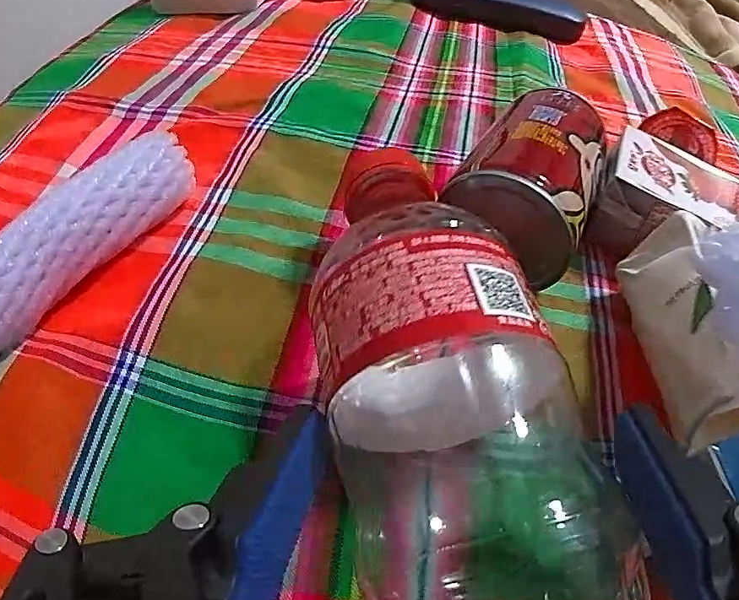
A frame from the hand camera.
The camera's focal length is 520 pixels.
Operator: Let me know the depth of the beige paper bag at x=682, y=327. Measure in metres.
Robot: 0.134 metres
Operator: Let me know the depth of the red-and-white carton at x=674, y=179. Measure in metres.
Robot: 0.193 metres
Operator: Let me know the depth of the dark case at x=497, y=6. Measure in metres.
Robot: 0.360 metres
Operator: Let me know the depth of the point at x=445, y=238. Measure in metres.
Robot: 0.121 metres
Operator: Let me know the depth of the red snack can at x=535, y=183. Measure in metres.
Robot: 0.156 metres
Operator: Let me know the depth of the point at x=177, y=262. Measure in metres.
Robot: 0.185 metres
